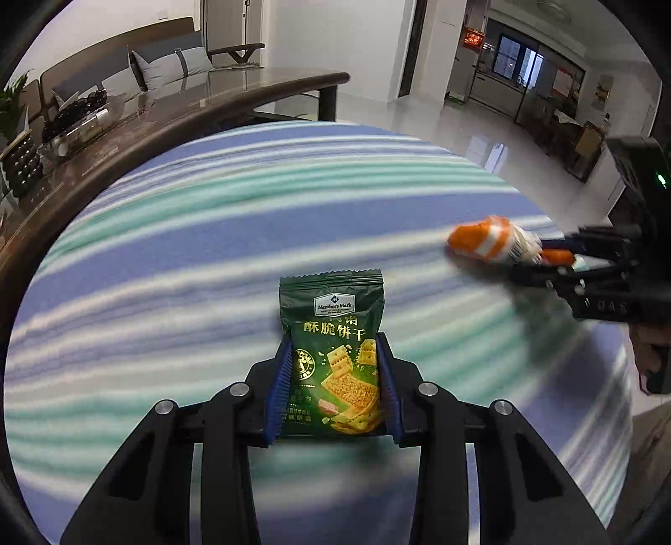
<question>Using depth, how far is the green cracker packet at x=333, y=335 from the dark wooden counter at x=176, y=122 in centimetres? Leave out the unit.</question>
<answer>40.2</answer>
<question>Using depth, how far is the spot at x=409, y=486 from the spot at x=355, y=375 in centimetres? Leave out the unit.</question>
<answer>6.6</answer>
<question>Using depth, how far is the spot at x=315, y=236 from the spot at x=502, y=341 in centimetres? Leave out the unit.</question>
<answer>15.1</answer>
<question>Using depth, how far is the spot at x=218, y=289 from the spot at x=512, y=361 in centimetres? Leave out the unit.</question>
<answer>19.5</answer>
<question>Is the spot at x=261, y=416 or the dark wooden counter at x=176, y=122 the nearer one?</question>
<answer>spot at x=261, y=416</answer>
